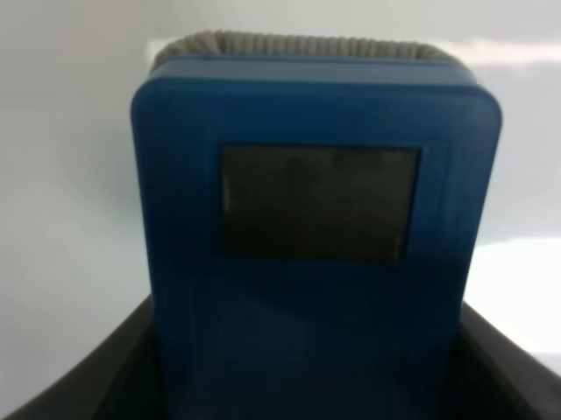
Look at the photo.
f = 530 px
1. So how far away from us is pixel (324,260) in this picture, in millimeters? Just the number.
88
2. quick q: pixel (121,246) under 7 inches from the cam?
nope
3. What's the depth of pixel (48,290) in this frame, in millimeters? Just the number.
240
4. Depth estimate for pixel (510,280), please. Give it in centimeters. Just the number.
24.0
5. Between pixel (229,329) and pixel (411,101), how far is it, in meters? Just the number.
0.049
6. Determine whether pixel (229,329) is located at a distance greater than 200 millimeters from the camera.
nope
